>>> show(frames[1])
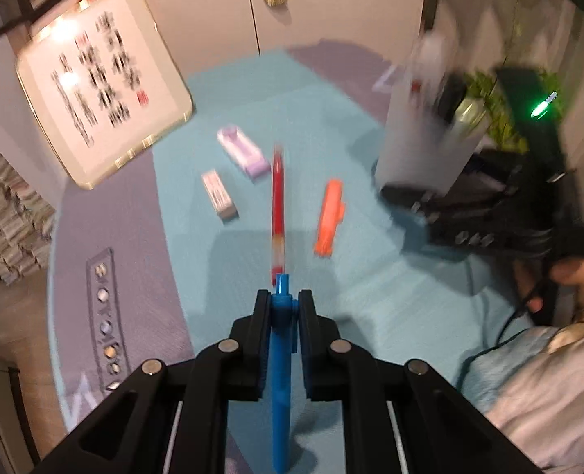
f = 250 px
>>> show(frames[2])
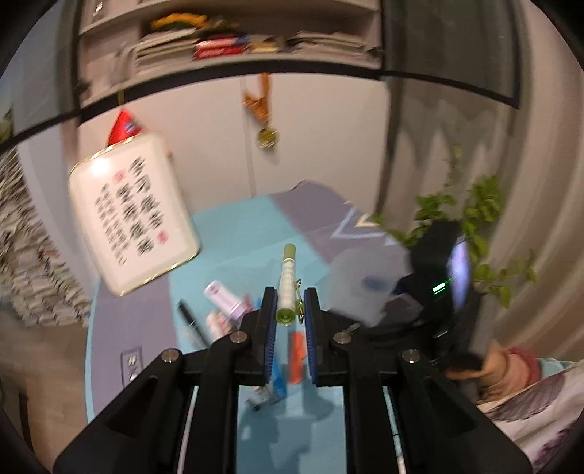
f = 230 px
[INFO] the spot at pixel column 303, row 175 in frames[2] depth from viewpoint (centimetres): 75.5
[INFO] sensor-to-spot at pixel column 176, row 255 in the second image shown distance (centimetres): 35.3
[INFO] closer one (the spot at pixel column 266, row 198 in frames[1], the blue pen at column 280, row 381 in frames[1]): blue pen at column 280, row 381 in frames[1]
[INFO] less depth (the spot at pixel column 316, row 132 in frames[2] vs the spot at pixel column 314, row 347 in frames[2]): spot at pixel column 314, row 347 in frames[2]
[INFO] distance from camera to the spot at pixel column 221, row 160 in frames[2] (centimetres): 61.6
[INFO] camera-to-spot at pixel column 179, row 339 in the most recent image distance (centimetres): 25.1
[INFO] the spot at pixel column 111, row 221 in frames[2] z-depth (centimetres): 27.9
